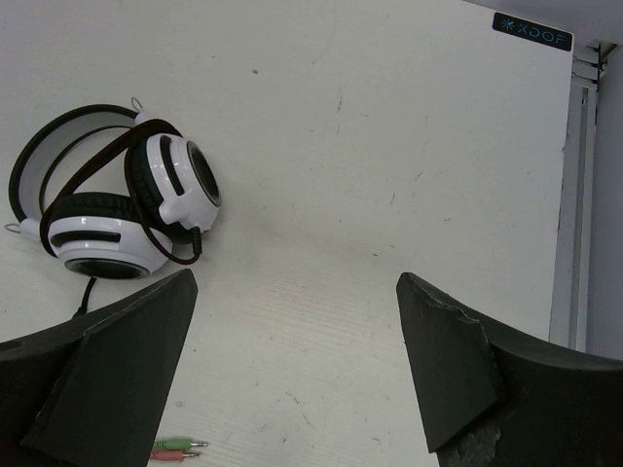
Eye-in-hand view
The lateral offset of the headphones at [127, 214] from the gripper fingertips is 14.1 cm to the left.
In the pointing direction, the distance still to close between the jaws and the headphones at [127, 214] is 12.3 cm.
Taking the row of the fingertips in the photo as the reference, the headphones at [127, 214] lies above it.
